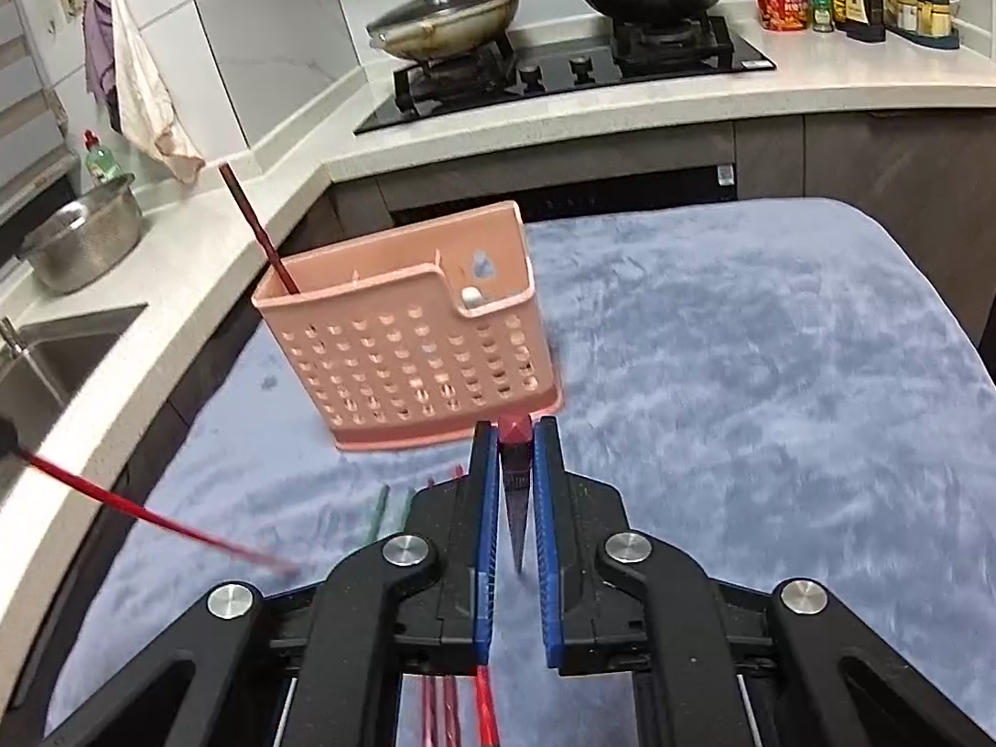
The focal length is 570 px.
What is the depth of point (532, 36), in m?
1.29
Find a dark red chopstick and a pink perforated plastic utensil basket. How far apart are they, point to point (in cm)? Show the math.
Dark red chopstick: pixel (231, 181), depth ≈ 37.9 cm
Pink perforated plastic utensil basket: pixel (378, 334), depth ≈ 36.5 cm
Offset across the image ≈ 16.5 cm
Depth offset = 37.9 - 36.5 = 1.4 cm
Straight-line distance = √(offset across the image² + depth offset²) = √(16.5² + 1.4²) = 16.6 cm
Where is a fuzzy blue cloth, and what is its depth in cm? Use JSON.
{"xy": [775, 388], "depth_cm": 37.1}
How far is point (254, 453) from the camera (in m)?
0.45
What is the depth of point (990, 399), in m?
0.30
